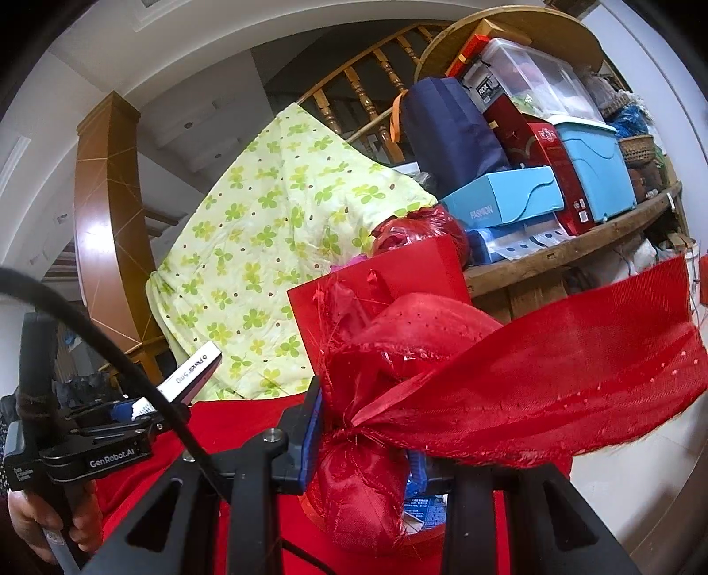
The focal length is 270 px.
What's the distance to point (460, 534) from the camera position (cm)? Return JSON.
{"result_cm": 4.3}
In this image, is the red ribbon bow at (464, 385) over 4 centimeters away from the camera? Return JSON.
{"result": true}
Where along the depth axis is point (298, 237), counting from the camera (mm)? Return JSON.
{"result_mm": 1007}
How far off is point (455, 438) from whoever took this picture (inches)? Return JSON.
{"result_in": 2.7}
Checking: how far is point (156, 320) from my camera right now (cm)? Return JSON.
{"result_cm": 117.6}
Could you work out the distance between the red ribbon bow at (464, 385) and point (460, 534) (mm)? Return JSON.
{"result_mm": 42}
